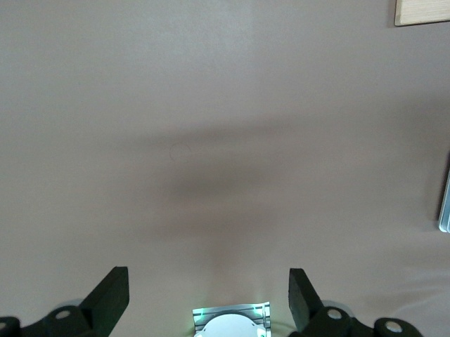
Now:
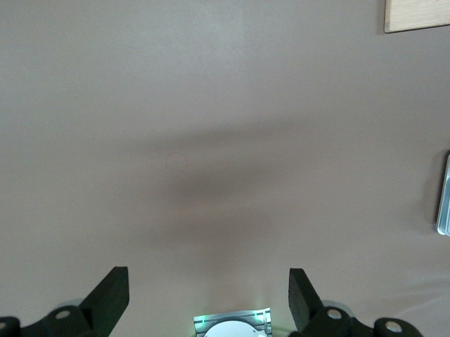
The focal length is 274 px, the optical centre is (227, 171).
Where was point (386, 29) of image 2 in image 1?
[396, 23]
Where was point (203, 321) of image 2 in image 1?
[202, 314]
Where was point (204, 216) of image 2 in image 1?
[206, 208]
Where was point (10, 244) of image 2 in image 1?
[8, 232]
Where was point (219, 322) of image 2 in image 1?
[218, 315]
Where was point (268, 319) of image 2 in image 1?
[267, 313]
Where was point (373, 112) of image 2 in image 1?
[379, 107]
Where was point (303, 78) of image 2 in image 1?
[311, 70]
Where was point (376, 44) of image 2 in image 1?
[385, 38]
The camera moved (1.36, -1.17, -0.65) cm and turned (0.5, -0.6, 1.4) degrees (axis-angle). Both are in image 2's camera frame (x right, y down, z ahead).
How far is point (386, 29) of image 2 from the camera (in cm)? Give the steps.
Match in image 1: (396, 23)
Lens distortion: small
With the camera's turn undone = (396, 23) rotated by (-0.5, 0.6, -1.4) degrees = (396, 21)
Shift in x = 396 - 386 = 10 px
Pixels from centre = 396 - 227 = 169 px
Depth = (focal length × move right - pixels from centre × move ahead) / shift = (274 × 1.36 - 169 × (-0.65)) / 10 = (372.64 - (-109.85)) / 10 = 482.49 / 10 = 48.2 cm
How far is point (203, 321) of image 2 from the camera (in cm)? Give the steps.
Match in image 1: (202, 314)
Lens distortion: small
With the camera's turn undone = (202, 314) rotated by (-0.5, 0.6, -1.4) degrees = (208, 317)
Shift in x = 208 - 203 = 5 px, too small to triangulate
Estimated depth ≈ 69.1 cm
